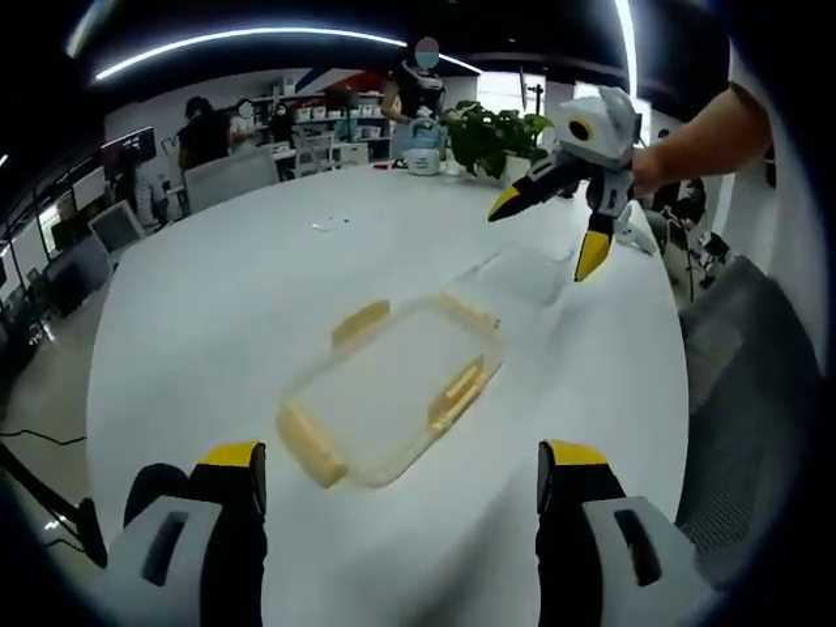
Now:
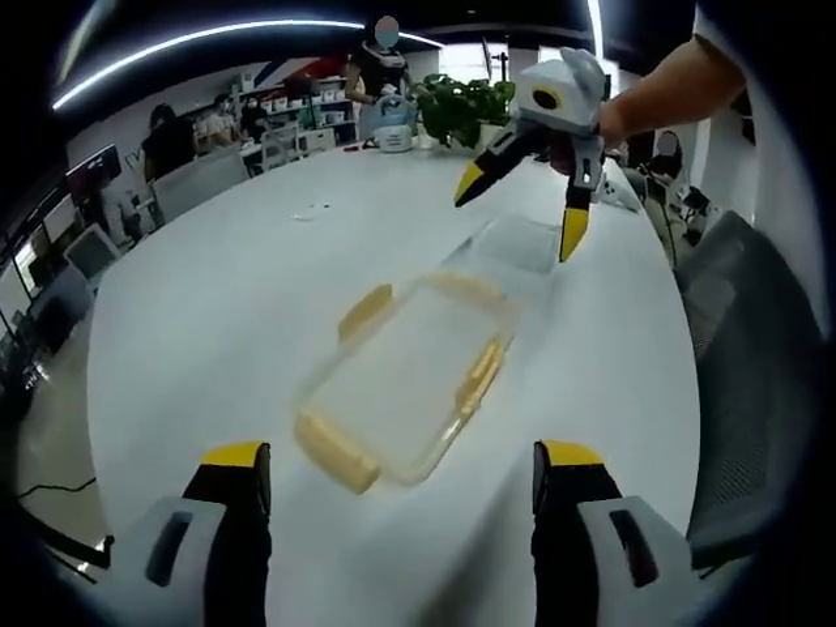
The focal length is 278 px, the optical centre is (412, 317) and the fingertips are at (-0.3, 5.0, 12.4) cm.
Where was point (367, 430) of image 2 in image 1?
[343, 431]
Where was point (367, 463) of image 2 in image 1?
[335, 459]
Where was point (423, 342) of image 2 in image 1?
[411, 358]
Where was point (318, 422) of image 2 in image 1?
[300, 417]
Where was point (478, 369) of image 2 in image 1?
[454, 389]
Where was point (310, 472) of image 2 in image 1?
[286, 461]
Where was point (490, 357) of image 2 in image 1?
[469, 380]
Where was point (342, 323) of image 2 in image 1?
[337, 330]
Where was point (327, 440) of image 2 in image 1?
[305, 434]
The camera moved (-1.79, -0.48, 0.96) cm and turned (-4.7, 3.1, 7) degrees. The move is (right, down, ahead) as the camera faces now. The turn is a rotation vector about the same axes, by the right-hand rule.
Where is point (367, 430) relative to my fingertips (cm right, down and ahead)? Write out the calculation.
Same point in image 1: (343, 431)
Lens distortion: small
Corrected for the turn = (343, 431) rotated by (4.7, -3.1, -7) degrees = (342, 415)
Parallax in x = 342 - 367 = -25 px
Pixels from centre = 342 - 412 = -70 px
Depth = (focal length * move right - pixels from centre * move ahead) / parallax = (278 * (-1.79) - (-70) * 0.96) / (-25) = (-497.62 - (-67.2)) / (-25) = -430.42 / (-25) = 17.2 cm
Right of the camera: about -3.0 cm
Down from the camera: about 7.5 cm
From the fingertips = (right, down, depth) - fingertips = (-3.0, 7.5, 17.2) - (-0.3, 5.0, 12.4) = (-2.7, 2.5, 4.8) cm
Between the fingers? no
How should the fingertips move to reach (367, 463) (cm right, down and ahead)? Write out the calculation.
Same point in image 1: (335, 459)
Lens distortion: too large to triangulate
Depth by eye: about 13.7 cm
Right of the camera: about -2.5 cm
Down from the camera: about 8.1 cm
From the fingertips = (right, down, depth) - fingertips = (-2.5, 8.1, 13.7) - (-0.3, 5.0, 12.4) = (-2.2, 3.1, 1.3) cm
Between the fingers? no
